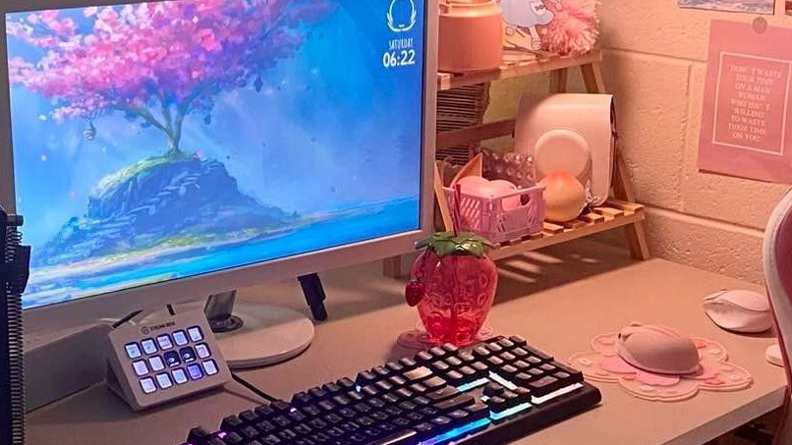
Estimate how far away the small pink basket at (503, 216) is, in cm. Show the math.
Edges: (453, 211), (544, 211)
Real size ≈ 11.6 cm
Size in the image = 544 − 453 = 91 px
Focal length ≈ 1520 px
Distance from the camera = focal length × real size / size in the image = 1520 × 11.6 / 91 = 193.8 cm
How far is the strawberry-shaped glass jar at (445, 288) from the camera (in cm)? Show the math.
Edges: (452, 232), (452, 346)
Real size ≈ 13.1 cm
Size in the image = 346 − 232 = 114 px
Distance from the camera = focal length × real size / size in the image = 1520 × 13.1 / 114 = 174.7 cm
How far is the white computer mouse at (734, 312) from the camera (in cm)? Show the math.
Edges: (704, 310), (771, 310)
Real size ≈ 8.4 cm
Size in the image = 771 − 704 = 67 px
Distance from the camera = focal length × real size / size in the image = 1520 × 8.4 / 67 = 190.6 cm
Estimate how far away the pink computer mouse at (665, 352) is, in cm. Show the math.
Edges: (617, 344), (701, 359)
Real size ≈ 9.7 cm
Size in the image = √((701 − 617)² + (359 − 344)²) = 85 px
Distance from the camera = focal length × real size / size in the image = 1520 × 9.7 / 85 = 173.5 cm
